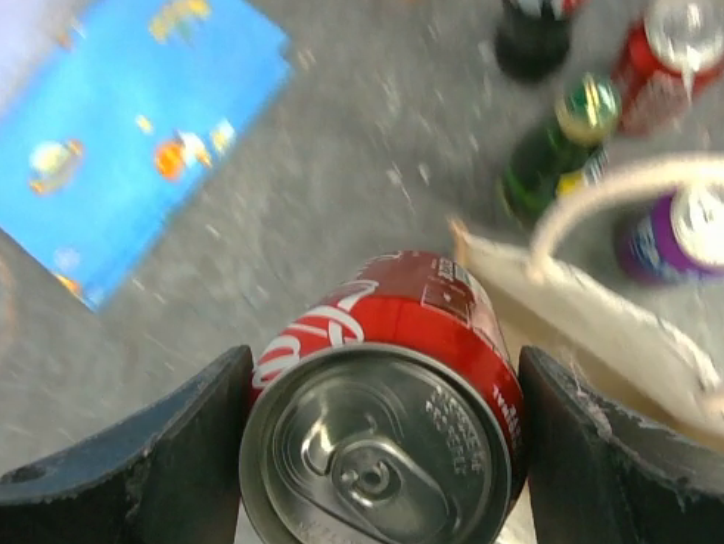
In terms of distance to the camera, between the surface at <372, 105> and the red cola can located at <384, 443> the larger belongs to the surface at <372, 105>.
Of the surface at <319, 227> and the surface at <332, 512>, the camera is closer to the surface at <332, 512>.
The z-distance from the camera to the surface at <275, 386> is 11 centimeters.
The estimated depth of the surface at <593, 210> from the camera is 44 centimeters.
